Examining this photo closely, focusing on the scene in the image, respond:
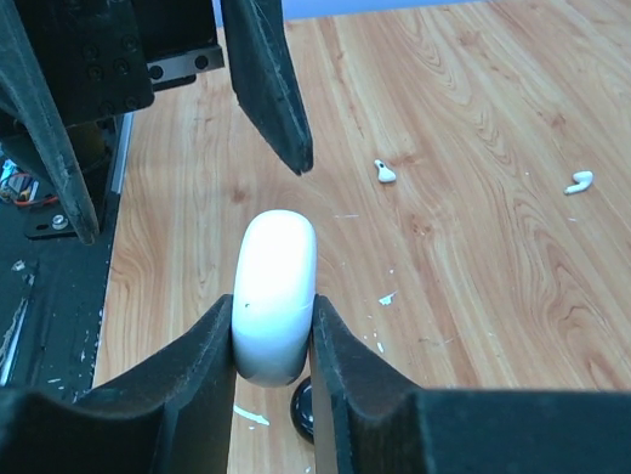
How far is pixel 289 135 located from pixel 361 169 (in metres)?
0.333

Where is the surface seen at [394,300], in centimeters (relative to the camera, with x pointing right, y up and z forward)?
(6.2, -5.0, 37.5)

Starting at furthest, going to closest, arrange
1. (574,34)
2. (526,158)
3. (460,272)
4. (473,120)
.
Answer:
(574,34) > (473,120) > (526,158) > (460,272)

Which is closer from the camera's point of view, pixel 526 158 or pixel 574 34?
pixel 526 158

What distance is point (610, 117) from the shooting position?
0.523 m

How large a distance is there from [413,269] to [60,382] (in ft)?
0.934

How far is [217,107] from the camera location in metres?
0.547

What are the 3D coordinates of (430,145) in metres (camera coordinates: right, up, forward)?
(0.119, 0.095, 0.496)

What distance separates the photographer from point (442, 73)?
0.583 m

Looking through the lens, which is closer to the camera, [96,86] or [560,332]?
[96,86]

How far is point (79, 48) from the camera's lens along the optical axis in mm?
168

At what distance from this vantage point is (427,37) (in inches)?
25.20

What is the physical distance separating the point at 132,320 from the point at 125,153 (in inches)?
8.28

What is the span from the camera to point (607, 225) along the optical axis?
423mm

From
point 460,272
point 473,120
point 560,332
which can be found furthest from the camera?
point 473,120

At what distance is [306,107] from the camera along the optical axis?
542 millimetres

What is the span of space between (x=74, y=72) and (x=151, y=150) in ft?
1.117

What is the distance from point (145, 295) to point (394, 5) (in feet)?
1.895

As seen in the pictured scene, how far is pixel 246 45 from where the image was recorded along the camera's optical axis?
0.521ft

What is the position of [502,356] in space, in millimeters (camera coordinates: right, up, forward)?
(135, -86, 344)

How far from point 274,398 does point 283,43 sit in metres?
0.246

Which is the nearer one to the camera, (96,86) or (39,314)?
(96,86)

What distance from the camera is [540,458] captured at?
0.031 metres
